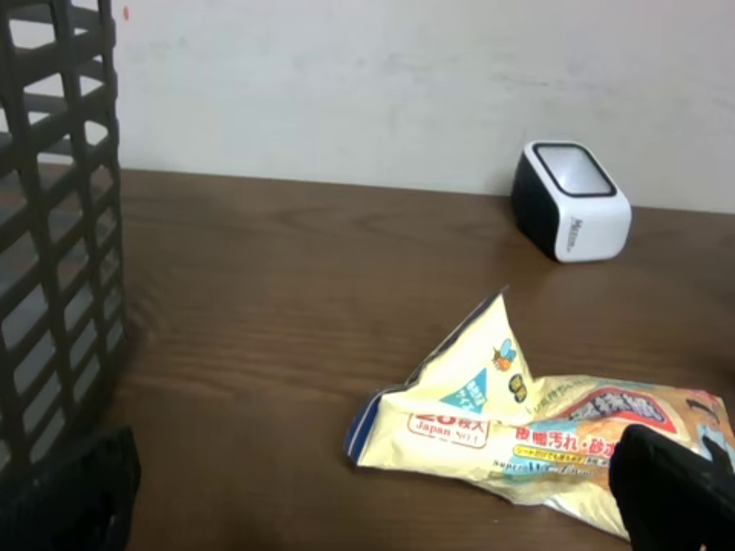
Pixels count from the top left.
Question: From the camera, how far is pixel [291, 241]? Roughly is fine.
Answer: 0.48 m

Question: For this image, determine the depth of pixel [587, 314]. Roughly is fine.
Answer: 0.43 m

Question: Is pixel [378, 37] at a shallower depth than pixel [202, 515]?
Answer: nope

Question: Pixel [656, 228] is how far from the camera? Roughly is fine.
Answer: 0.60 m

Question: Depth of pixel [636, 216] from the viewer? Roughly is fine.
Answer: 0.63 m

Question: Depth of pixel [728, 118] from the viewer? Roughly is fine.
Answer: 0.59 m

